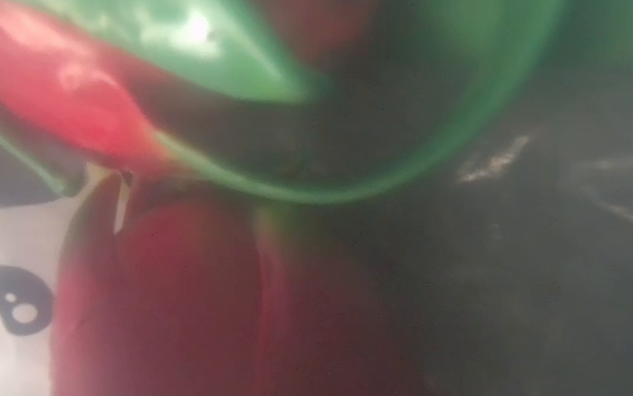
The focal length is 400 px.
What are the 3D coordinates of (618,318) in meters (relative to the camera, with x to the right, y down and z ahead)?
(0.058, 0.023, 0.087)

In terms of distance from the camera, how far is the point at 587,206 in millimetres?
89

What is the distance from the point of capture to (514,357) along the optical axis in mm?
97

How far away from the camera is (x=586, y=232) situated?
0.292 feet

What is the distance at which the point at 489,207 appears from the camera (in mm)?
98

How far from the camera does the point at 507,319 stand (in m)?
0.098

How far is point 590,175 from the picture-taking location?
0.288 ft

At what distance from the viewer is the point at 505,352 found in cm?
9.8

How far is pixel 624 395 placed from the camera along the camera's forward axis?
8.6 centimetres

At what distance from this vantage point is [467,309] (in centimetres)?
10.3
